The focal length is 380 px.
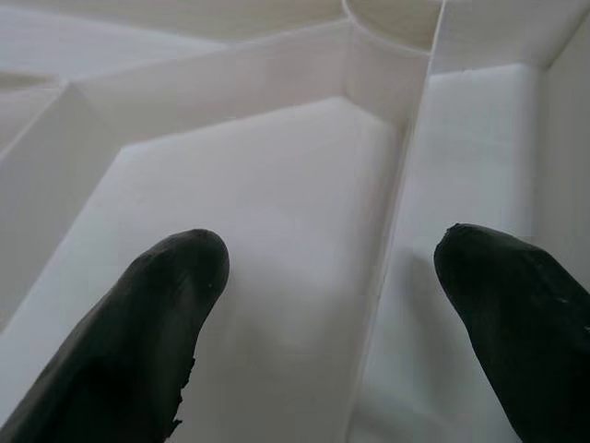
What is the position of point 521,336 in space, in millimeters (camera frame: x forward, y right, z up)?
(67, 40, -21)

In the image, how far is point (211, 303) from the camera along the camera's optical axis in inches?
3.87

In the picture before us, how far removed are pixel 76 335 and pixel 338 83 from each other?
13.6cm

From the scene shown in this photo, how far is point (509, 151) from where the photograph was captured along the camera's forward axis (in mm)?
142

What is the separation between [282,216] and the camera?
0.14 m

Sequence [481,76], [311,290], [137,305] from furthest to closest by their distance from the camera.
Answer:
[481,76] → [311,290] → [137,305]

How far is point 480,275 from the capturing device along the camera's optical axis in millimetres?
81

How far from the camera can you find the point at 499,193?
131mm

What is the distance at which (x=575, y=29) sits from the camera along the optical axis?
5.95 inches

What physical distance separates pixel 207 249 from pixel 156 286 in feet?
0.08

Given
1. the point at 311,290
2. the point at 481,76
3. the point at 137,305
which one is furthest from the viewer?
the point at 481,76

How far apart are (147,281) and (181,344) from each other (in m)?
0.01

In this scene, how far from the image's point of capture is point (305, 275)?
12.1 centimetres

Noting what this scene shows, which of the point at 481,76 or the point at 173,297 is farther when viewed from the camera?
the point at 481,76

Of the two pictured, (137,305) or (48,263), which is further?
(48,263)

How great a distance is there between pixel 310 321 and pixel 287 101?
3.86 inches

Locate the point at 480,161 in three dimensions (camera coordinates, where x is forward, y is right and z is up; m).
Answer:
(0.140, 0.068, 0.022)

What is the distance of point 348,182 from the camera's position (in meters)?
0.14

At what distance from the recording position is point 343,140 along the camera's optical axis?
0.496ft

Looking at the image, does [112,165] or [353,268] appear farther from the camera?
[112,165]

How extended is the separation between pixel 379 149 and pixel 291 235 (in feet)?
0.16

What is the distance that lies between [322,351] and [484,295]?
0.05 m

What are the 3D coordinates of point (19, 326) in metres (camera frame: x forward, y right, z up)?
(0.130, -0.098, -0.037)
